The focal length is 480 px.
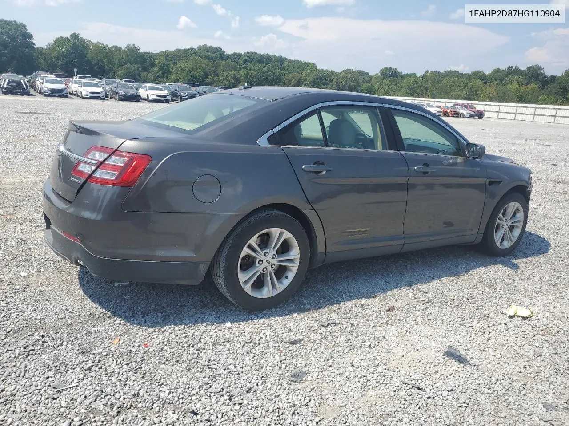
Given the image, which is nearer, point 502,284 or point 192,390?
point 192,390

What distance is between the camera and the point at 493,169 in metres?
5.17

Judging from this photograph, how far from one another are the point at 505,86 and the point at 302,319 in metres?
86.5

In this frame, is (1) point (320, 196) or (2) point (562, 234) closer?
(1) point (320, 196)

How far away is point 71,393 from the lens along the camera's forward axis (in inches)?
103

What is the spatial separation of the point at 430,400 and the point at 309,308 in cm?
128

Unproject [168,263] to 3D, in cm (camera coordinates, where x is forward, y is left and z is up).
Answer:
(332, 80, -35)

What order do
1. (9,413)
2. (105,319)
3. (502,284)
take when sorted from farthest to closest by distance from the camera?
1. (502,284)
2. (105,319)
3. (9,413)

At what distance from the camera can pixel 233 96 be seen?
14.2 feet

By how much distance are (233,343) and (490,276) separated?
2927 mm

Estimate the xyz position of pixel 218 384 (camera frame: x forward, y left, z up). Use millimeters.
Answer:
(2807, 383, -1003)

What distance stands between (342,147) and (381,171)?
0.42m

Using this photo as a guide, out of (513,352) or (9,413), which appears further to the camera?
(513,352)

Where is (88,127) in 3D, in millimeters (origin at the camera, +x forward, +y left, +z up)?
(3574, 1459, 639)

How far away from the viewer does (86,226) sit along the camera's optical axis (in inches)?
126

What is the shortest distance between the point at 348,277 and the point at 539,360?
1737mm

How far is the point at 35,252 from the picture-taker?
178 inches

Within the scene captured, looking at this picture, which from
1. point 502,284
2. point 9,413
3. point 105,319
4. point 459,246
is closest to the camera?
point 9,413

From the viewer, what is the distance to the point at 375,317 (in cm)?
379

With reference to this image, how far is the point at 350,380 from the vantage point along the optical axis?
116 inches

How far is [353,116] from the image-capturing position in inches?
170

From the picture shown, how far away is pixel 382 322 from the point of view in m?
3.71

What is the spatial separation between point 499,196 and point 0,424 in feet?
16.0
